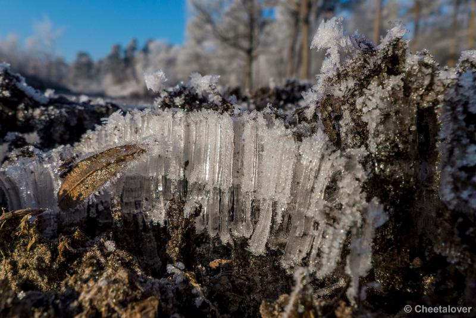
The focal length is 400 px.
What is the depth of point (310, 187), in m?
0.111
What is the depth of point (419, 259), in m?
0.110
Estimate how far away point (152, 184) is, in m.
0.129
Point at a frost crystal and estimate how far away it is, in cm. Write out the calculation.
Location: (331, 43)
Endpoints: (329, 72), (332, 18)
Apparent size = sqrt((332 - 329)^2 + (72 - 18)^2) = 54 px
Physical size ≈ 1.7 cm
Distance from the camera = focal length * physical size / apparent size = 400 * 1.7 / 54 = 12.6 cm
